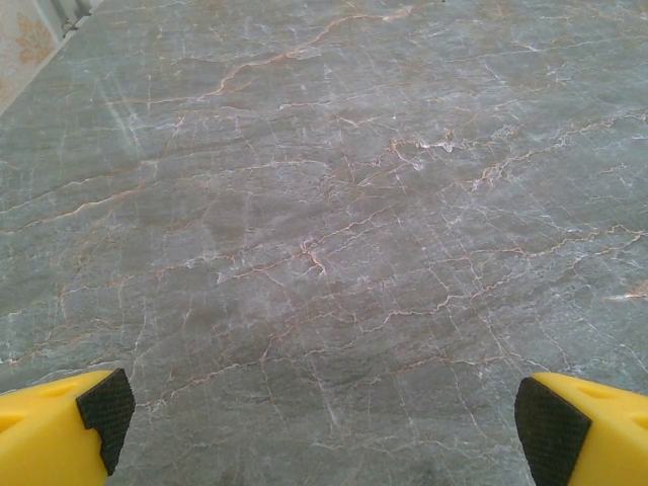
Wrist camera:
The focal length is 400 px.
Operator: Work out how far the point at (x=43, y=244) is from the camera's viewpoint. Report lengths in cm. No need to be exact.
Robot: 20 cm
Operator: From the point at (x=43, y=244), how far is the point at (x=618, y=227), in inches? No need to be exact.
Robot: 11 in
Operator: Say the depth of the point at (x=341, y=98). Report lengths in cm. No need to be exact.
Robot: 27 cm
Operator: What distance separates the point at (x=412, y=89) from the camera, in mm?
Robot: 271 mm
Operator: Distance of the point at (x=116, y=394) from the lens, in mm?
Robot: 89 mm
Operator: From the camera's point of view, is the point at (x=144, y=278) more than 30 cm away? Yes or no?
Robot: no
